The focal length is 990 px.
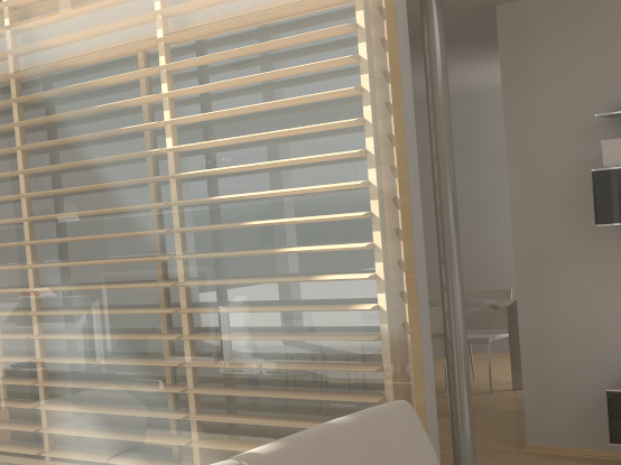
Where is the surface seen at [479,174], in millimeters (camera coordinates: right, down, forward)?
(1759, -606, 10318)

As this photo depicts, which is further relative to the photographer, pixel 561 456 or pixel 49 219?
pixel 561 456

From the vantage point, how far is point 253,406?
3972 millimetres

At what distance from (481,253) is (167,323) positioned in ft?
23.3

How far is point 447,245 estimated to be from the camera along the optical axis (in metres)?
5.20

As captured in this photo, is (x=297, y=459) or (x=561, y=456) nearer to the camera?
(x=297, y=459)

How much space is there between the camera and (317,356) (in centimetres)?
432

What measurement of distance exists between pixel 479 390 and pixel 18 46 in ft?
19.1

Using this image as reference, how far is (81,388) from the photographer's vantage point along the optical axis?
3311mm

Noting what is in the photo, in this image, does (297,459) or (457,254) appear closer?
(297,459)

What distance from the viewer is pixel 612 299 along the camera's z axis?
5595 mm

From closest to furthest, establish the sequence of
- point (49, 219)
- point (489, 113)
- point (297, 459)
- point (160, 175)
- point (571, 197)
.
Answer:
point (297, 459)
point (49, 219)
point (160, 175)
point (571, 197)
point (489, 113)

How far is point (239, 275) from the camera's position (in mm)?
3953

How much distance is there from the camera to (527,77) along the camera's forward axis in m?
5.85

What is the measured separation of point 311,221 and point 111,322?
1193 mm

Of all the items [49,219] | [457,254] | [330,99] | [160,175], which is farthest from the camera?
[457,254]

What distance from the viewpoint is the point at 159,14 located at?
12.1 ft

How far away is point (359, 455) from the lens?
3.08m

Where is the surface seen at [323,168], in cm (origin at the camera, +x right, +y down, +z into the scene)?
(6, -28, 443)

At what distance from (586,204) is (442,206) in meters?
1.01

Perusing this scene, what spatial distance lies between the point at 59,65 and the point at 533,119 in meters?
3.30

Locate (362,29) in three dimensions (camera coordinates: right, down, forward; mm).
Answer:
(249, -959, 4738)

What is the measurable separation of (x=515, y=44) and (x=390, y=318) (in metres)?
2.06
